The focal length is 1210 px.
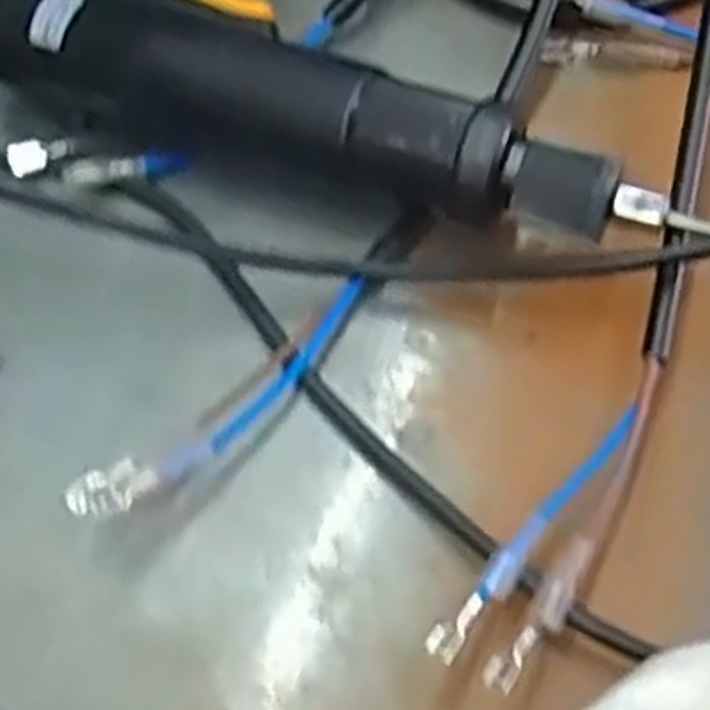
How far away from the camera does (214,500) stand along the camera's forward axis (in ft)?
1.138

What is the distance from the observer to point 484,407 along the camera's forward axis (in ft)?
1.164

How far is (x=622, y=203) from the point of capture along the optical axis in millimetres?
354

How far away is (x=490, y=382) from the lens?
1.171 ft

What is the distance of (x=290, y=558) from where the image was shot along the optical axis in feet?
1.101

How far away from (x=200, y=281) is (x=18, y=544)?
0.316ft

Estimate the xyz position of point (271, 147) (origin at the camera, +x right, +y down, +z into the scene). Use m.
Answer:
(-0.026, -0.064, 0.379)

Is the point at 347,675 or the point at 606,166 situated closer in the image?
the point at 347,675

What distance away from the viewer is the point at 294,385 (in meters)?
0.363

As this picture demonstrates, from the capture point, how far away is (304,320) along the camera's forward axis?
39.7 cm

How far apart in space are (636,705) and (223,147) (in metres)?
0.237

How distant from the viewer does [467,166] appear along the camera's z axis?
1.184ft

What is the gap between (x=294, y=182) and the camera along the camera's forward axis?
0.380 m

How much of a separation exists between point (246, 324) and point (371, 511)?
0.074 meters

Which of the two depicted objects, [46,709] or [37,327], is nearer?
[46,709]

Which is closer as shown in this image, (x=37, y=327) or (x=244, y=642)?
(x=244, y=642)

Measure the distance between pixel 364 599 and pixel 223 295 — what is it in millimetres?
107

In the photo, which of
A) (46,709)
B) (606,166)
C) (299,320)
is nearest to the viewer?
(46,709)

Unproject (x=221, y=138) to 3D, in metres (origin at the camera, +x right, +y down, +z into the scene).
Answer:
(-0.042, -0.068, 0.383)

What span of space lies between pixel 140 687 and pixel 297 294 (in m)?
0.139

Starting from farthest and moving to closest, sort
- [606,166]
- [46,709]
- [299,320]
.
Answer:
1. [299,320]
2. [606,166]
3. [46,709]

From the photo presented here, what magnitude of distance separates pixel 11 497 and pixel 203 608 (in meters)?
0.067

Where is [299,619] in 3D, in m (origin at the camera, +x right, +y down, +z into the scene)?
(-0.015, 0.072, 0.326)
